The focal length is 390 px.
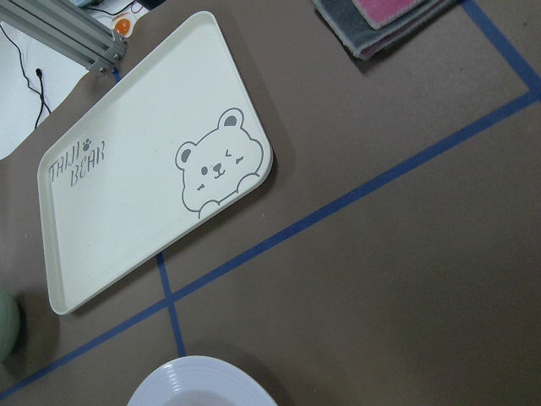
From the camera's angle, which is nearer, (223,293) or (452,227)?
(452,227)

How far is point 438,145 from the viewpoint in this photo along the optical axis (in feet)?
1.033

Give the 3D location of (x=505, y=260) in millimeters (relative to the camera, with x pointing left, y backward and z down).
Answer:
(-165, -274, 42)

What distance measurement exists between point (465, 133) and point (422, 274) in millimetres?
116

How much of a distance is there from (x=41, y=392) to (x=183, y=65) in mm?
464

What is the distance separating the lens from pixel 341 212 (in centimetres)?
34.5

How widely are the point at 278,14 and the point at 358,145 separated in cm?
19.3

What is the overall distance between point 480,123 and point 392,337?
0.590 ft

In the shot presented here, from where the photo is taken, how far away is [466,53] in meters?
0.320

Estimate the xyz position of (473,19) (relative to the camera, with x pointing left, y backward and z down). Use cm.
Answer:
(-16.9, -32.3, -15.2)

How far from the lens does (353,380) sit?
1.013ft

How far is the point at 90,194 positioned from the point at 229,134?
241 millimetres

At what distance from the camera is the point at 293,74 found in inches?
16.02

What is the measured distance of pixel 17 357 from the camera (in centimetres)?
55.3

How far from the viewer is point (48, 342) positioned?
522mm

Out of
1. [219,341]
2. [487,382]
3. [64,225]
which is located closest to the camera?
[487,382]

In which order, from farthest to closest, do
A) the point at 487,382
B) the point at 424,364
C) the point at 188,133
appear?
the point at 188,133
the point at 424,364
the point at 487,382

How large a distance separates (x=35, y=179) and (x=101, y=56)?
0.232 m

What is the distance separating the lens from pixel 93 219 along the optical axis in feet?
1.729

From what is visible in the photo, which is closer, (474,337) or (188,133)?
(474,337)

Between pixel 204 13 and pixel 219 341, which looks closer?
pixel 219 341

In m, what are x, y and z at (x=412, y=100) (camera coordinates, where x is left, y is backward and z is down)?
(-0.121, -0.334, -0.087)

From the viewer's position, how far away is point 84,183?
55.7 centimetres
